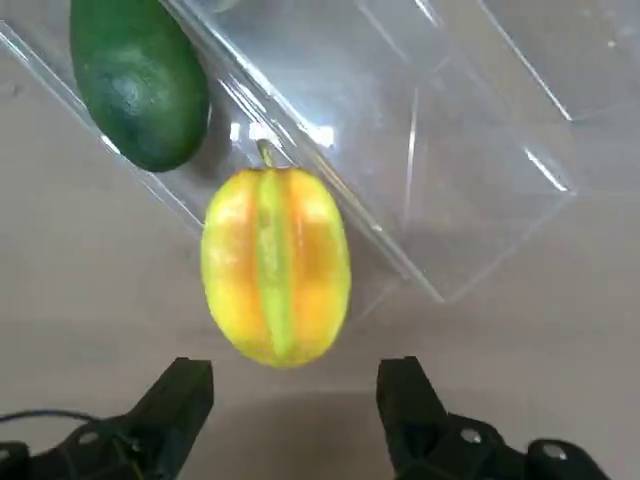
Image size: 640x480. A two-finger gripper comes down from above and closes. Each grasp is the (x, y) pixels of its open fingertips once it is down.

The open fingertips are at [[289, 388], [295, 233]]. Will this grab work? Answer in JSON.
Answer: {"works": false, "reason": "finger_hits_object"}

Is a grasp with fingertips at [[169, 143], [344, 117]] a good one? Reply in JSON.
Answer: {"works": false, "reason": "misses"}

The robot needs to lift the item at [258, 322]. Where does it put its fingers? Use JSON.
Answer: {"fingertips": [[191, 276], [365, 255]]}

